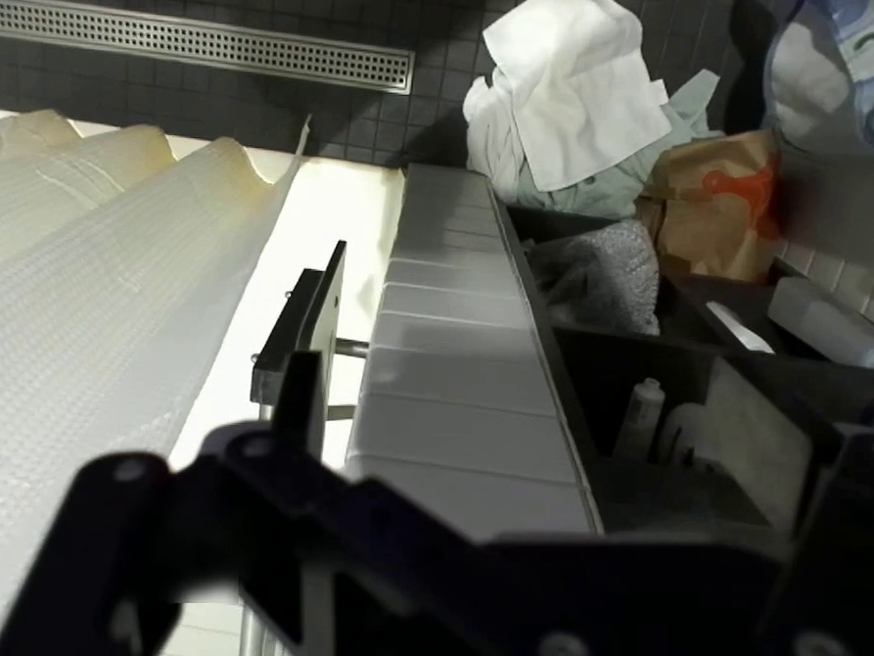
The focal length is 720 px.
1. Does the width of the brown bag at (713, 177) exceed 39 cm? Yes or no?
No.
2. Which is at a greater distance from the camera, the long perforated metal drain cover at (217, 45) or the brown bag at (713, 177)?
long perforated metal drain cover
